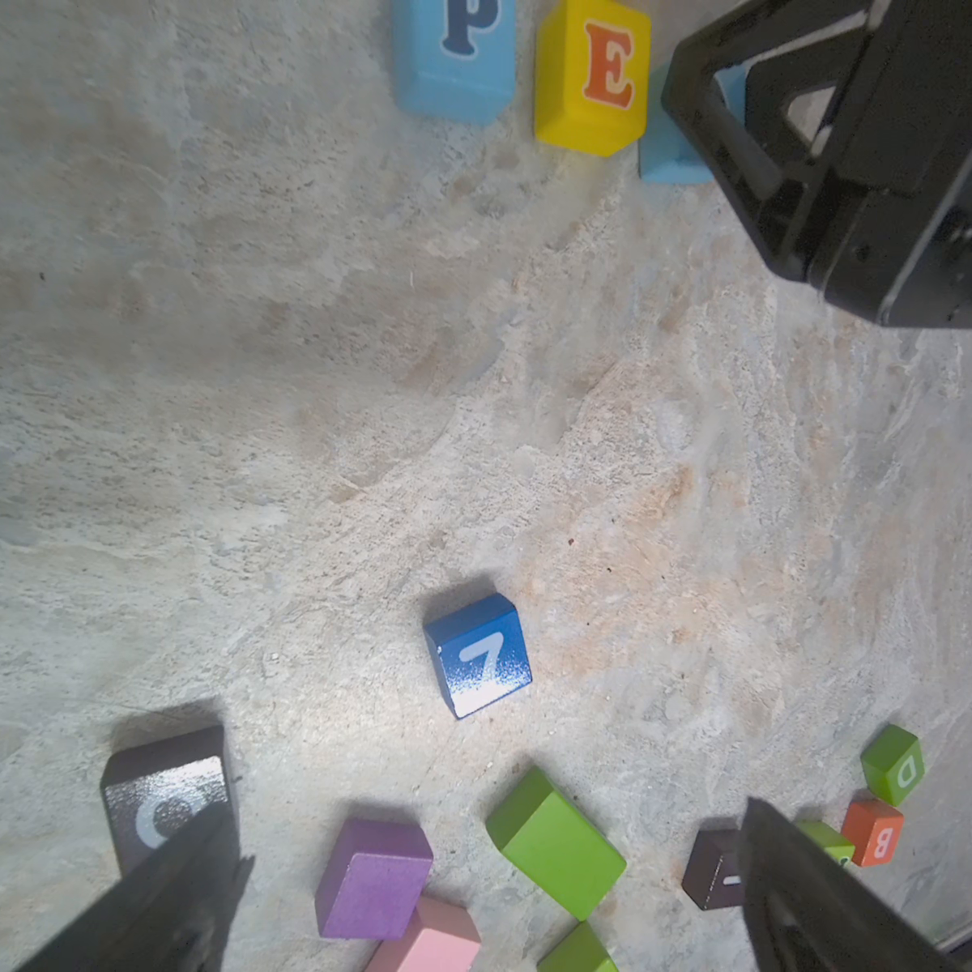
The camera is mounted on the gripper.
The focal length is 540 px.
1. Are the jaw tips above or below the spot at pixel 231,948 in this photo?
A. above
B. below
A
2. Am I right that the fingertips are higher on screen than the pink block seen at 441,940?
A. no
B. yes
B
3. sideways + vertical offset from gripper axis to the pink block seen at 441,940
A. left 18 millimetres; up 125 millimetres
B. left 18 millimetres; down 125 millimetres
B
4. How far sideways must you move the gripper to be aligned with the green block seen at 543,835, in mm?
Right 19 millimetres
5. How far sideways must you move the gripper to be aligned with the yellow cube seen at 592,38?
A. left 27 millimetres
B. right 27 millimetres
B
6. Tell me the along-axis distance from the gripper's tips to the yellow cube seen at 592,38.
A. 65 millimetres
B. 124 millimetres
B
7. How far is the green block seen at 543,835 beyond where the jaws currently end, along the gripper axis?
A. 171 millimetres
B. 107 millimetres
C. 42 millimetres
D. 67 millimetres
D
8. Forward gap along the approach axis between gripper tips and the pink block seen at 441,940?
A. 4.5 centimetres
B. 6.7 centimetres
A
